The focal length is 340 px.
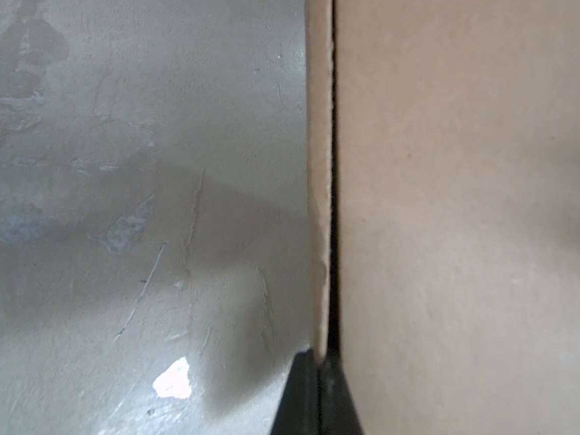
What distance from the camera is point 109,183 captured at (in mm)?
161

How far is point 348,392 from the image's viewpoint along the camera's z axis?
80mm

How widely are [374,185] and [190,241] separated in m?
0.12

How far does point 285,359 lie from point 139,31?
178 millimetres

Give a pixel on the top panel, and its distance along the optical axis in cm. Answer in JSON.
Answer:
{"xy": [532, 147], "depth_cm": 7.9}

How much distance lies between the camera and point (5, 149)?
146mm

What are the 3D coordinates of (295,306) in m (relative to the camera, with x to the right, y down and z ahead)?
(0.004, 0.047, 0.203)

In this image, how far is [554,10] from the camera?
0.07 meters

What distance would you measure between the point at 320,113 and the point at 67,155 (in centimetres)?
13.0

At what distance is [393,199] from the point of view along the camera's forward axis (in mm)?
82

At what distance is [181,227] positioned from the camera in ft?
0.57

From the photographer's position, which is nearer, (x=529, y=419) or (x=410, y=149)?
(x=410, y=149)

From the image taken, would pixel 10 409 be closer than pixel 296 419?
No

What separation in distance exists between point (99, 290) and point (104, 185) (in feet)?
0.14

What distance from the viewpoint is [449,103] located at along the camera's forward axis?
3.00 inches

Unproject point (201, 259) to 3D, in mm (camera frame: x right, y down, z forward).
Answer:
(-44, 19, 180)

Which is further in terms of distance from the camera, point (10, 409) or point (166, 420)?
point (166, 420)

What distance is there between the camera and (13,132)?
147 millimetres
